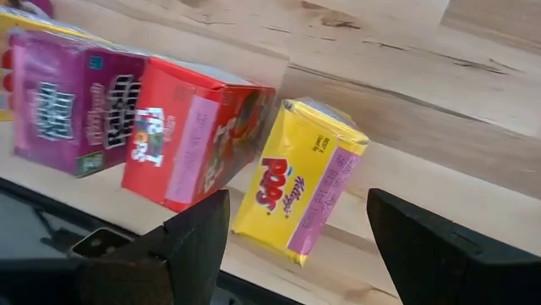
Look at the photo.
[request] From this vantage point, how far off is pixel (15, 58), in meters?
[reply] It's about 0.136 meters away.
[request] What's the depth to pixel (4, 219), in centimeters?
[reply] Close to 33.2 centimeters.
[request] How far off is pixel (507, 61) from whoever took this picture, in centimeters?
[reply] About 20.6 centimeters.
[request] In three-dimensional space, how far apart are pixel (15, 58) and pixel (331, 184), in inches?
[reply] It's about 6.6 inches.
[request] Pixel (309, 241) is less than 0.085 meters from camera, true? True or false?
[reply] false
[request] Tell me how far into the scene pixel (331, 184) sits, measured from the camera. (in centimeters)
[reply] That's 12.5 centimeters.
